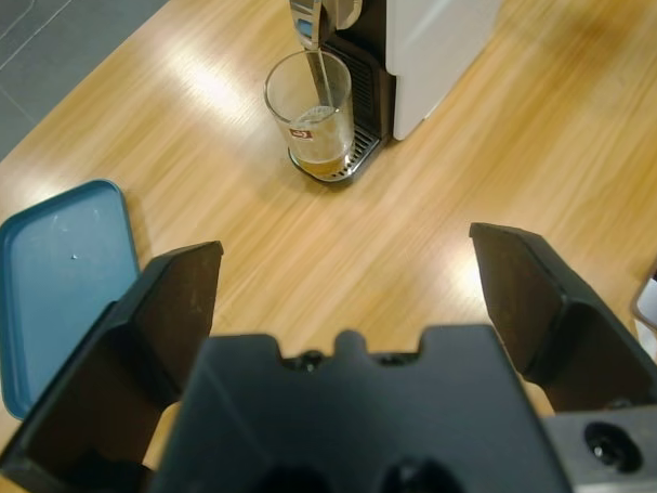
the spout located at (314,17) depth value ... 22.4 centimetres
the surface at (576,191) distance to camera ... 32.1 centimetres
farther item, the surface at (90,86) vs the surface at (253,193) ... the surface at (90,86)
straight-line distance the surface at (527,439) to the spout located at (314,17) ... 25.9 centimetres
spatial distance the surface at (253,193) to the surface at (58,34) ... 213.7 centimetres
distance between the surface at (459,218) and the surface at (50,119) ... 54.8 centimetres
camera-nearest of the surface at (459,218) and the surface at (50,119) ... the surface at (459,218)
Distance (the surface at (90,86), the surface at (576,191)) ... 62.0 centimetres
